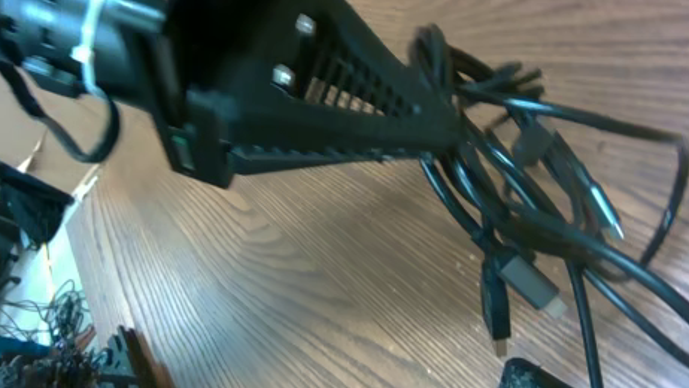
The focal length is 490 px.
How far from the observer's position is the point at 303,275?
422 millimetres

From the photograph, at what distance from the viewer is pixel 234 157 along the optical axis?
16.6 centimetres

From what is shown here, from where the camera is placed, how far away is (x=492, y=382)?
0.957ft

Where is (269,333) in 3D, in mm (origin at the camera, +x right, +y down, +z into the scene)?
(-66, 122, 415)

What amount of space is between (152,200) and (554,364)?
55.1 cm

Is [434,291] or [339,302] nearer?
[434,291]

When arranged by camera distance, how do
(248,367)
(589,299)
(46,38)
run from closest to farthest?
(46,38) < (589,299) < (248,367)

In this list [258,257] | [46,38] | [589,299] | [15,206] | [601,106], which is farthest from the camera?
[15,206]

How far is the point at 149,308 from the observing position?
0.55 m

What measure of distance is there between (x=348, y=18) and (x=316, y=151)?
0.05m

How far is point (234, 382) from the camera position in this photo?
41.4 centimetres

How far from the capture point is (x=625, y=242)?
285 millimetres

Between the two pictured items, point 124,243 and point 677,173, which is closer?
point 677,173

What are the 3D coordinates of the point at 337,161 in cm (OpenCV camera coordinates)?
(-0.3, -1.1, 17.2)

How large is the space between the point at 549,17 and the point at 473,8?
0.07 meters

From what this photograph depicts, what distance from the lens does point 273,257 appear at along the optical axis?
455mm

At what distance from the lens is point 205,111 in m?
0.14

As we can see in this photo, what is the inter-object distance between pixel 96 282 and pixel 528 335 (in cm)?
59.7

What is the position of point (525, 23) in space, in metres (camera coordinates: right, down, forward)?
(0.142, -0.135, 0.401)

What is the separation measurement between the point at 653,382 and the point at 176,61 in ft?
0.86

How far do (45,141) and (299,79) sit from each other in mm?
780

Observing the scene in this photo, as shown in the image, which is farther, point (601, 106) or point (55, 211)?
point (55, 211)

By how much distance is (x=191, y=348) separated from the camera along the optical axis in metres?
0.47
